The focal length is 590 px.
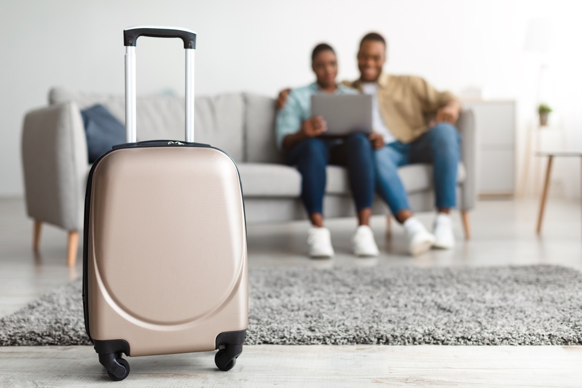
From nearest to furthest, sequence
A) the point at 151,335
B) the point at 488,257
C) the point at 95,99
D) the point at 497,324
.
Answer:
1. the point at 151,335
2. the point at 497,324
3. the point at 488,257
4. the point at 95,99

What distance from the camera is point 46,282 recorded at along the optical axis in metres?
1.81

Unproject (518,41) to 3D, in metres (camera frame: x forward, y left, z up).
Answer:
(5.12, -1.98, 1.33)

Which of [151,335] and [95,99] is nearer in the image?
[151,335]

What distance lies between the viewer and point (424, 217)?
11.8ft

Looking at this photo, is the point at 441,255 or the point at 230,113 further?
the point at 230,113

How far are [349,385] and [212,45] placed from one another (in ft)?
15.3

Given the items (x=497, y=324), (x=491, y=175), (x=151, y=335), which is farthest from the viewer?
(x=491, y=175)

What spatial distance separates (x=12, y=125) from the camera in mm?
5332

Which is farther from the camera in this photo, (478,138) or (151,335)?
(478,138)

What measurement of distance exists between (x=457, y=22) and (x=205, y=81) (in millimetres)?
2282

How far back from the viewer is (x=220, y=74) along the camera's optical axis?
17.4ft

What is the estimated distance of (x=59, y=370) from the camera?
1062 millimetres

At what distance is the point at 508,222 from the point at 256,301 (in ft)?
7.06

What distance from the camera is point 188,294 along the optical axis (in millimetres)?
976

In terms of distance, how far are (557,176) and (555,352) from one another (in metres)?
4.36

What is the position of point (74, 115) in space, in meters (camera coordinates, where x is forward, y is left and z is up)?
(2.11, 0.77, 0.28)

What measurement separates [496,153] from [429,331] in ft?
12.9

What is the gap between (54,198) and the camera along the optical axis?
2.13 metres

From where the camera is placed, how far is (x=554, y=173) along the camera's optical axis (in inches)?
201

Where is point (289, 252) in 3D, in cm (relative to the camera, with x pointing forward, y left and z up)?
(236, 0, -24)

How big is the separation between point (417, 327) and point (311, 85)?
1638 millimetres

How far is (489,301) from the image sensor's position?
1.46 meters
